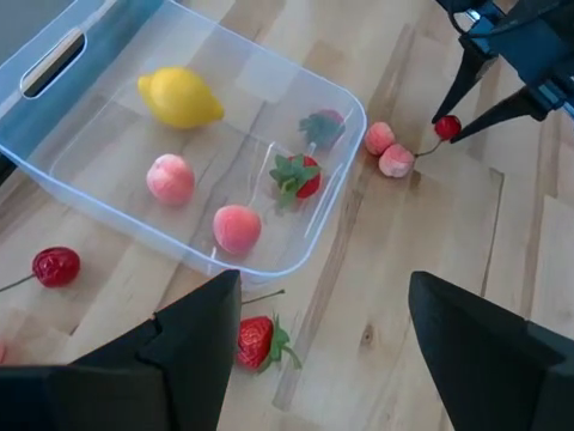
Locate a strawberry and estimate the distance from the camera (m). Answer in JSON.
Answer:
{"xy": [255, 341], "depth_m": 0.230}

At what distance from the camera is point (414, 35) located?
0.419 metres

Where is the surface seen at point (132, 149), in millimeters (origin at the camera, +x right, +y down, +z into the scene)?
(-116, -50, 291)

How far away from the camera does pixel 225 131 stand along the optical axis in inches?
12.45

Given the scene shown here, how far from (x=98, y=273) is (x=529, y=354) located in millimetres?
251

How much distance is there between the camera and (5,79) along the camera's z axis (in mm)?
214

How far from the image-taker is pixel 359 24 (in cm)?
40.8

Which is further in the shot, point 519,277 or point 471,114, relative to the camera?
point 471,114

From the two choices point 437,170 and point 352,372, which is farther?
point 437,170

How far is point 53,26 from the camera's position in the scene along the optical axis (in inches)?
9.26

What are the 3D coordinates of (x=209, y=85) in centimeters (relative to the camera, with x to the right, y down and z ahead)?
(-6.7, -11.2, 33.6)

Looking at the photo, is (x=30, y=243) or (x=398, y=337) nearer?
(x=30, y=243)

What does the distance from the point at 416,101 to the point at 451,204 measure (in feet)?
0.368

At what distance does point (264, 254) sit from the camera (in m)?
0.282

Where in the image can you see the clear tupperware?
[86,49]

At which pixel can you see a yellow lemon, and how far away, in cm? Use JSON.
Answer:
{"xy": [182, 96], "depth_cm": 27.7}

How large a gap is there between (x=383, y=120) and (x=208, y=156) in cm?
16.8

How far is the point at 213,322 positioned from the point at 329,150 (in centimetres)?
26.8

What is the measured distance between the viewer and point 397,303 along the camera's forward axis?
291 millimetres

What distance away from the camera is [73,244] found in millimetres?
256
